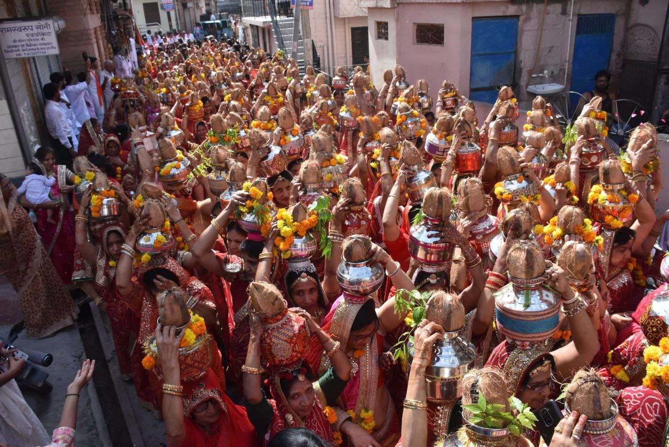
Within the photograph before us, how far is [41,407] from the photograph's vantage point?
5035 mm

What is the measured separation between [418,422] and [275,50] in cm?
2635

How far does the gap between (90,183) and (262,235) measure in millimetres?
1966

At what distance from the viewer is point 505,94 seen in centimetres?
805

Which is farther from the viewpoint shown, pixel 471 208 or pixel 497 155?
pixel 497 155

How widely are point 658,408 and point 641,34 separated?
42.6ft

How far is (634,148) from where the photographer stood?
16.3 feet

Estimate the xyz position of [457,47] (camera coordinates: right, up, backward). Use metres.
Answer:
(3.11, 4.45, -13.12)

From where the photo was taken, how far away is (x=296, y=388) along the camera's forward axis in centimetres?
308

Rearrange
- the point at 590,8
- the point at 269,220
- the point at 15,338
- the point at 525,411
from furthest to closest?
the point at 590,8, the point at 15,338, the point at 269,220, the point at 525,411

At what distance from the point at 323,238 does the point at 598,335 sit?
207 centimetres

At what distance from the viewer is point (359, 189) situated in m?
4.28

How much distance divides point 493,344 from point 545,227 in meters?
1.01

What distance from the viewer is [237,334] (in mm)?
4031

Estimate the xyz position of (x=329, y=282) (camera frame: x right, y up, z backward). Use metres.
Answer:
(-0.04, -0.48, -4.23)

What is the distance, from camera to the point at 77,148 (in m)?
9.98

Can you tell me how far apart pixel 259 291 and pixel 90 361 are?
4.81ft

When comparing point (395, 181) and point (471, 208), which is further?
point (395, 181)

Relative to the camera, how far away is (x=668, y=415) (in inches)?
105

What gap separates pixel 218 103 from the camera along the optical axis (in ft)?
37.7

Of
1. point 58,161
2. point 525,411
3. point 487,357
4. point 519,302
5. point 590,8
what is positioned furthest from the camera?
point 590,8

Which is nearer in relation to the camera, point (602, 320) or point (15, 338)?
point (602, 320)

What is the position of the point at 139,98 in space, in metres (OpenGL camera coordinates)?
(-4.19, 2.69, -11.17)
